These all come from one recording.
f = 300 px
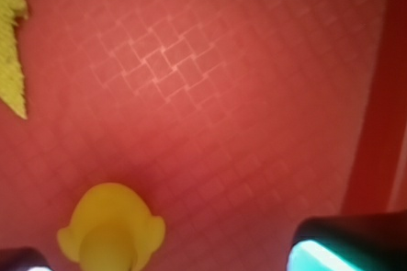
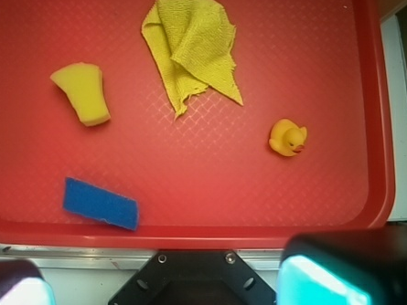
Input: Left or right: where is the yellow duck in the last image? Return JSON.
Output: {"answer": "right"}
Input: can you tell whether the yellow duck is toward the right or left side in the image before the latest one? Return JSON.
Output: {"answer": "left"}
